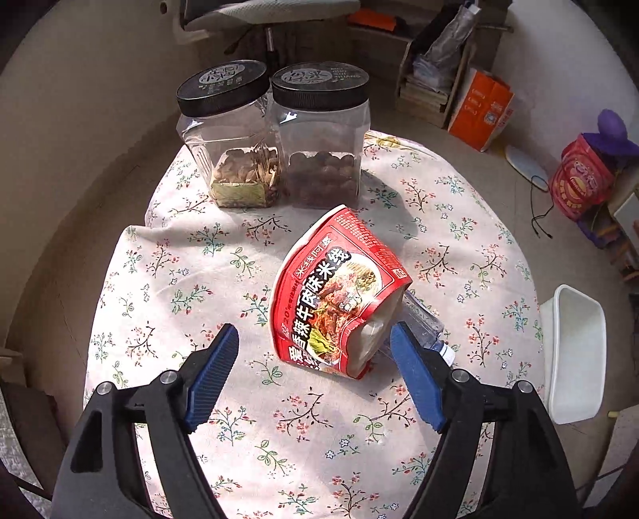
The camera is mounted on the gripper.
Judging by eye, the floral tablecloth @ (208,280) is 10.2 inches from the camera.
Looking at the point at (507,325) and the point at (451,129), what sits nearer the lens is the point at (507,325).
Along the camera's viewing axis, the point at (426,162) is 13.3 inches out.
Relative to the camera, the point at (324,239) sits at a depth of 7.5 inches.
